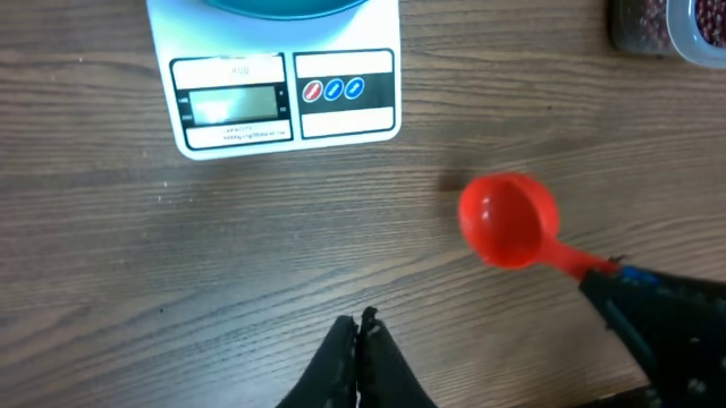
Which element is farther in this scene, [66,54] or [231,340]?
[231,340]

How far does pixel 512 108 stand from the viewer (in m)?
0.306

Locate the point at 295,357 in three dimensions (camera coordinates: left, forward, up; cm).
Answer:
(5.7, 30.3, -12.6)

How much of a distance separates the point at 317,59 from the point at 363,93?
38 millimetres

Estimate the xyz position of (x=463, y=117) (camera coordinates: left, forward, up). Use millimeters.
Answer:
(-80, 297, 71)

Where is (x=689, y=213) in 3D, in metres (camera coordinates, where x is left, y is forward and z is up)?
(-0.345, 0.387, -0.009)

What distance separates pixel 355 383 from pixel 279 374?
0.853ft

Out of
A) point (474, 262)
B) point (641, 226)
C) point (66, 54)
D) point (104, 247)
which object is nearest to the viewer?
point (66, 54)

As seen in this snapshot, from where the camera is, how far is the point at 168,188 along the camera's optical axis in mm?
251

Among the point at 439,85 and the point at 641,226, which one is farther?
the point at 641,226

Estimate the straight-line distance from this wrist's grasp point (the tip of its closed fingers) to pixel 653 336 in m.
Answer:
0.177

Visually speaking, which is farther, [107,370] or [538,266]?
[538,266]

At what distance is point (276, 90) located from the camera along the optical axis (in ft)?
0.778

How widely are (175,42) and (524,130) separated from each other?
0.269 metres

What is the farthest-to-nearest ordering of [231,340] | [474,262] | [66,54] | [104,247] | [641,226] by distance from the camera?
[641,226] → [474,262] → [231,340] → [104,247] → [66,54]

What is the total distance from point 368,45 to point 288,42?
52 millimetres

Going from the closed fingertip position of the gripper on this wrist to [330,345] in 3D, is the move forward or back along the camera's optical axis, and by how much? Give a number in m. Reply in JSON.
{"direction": "back", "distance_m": 0.020}

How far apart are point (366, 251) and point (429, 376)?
0.143m

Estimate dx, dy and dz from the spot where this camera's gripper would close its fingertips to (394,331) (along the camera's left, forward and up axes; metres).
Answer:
(-0.027, 0.227, -0.077)

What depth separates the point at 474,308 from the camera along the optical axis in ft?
1.116

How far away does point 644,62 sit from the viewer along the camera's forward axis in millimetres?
331

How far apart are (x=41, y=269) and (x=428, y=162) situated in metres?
0.281

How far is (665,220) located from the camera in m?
0.380

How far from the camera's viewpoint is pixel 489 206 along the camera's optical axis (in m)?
0.247

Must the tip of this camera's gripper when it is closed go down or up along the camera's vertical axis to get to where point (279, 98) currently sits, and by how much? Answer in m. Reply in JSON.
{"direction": "up", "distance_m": 0.103}

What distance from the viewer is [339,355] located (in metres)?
0.071

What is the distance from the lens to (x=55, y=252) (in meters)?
0.241
